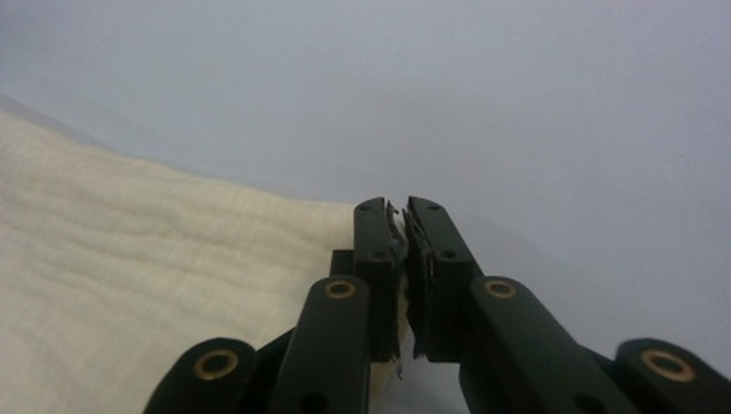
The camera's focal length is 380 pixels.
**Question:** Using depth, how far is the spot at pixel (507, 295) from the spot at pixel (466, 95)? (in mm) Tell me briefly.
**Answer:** About 114 mm.

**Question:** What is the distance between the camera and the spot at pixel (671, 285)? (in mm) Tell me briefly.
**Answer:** I'd say 117 mm.

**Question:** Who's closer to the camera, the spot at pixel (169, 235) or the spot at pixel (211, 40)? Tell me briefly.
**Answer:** The nearer one is the spot at pixel (169, 235).

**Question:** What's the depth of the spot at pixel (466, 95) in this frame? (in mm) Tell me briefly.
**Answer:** 161 mm, roughly.

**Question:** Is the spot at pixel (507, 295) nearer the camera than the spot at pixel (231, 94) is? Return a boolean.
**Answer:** True

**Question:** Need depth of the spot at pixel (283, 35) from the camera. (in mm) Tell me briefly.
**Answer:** Maybe 192 mm.

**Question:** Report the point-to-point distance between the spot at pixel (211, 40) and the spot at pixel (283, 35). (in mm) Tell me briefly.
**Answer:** My estimate is 39 mm.

